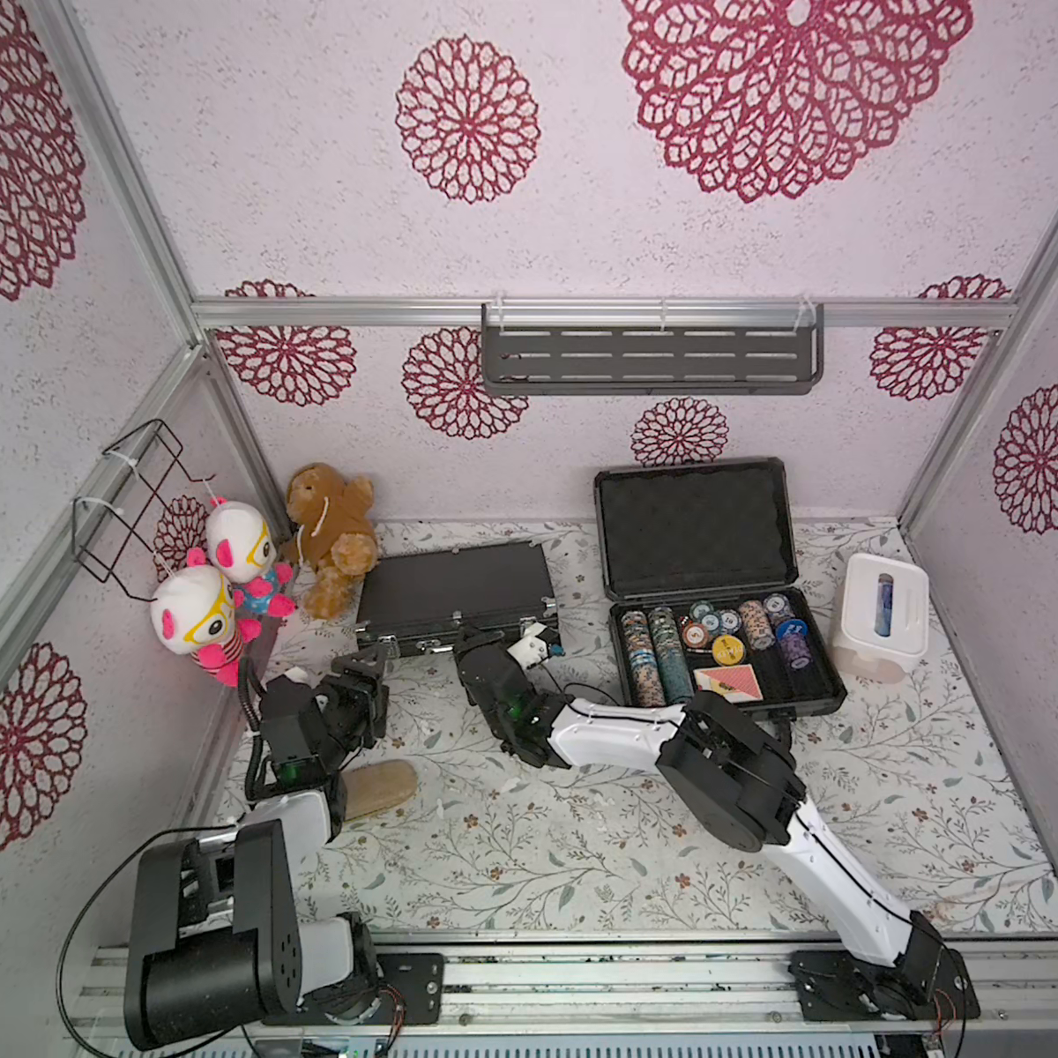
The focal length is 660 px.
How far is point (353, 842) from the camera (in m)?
0.866
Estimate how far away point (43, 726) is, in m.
0.710
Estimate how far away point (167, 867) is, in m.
0.453
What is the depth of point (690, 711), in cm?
62.3
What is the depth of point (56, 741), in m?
0.727
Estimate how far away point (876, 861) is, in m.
0.853
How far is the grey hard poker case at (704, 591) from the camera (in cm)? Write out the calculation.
Real size: about 33.4 cm
Endpoints: (606, 598), (803, 584)
Size in pixels = sqrt((803 - 606)^2 + (598 - 584)^2) = 197 px
Distance from the camera = focal length * real size / size in pixels = 660 * 33.4 / 197 = 111.9 cm
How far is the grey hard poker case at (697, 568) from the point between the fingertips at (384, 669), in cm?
52.3
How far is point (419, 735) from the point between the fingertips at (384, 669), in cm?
12.7
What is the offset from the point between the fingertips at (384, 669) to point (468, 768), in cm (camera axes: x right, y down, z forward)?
11.1, 14.5, 3.2
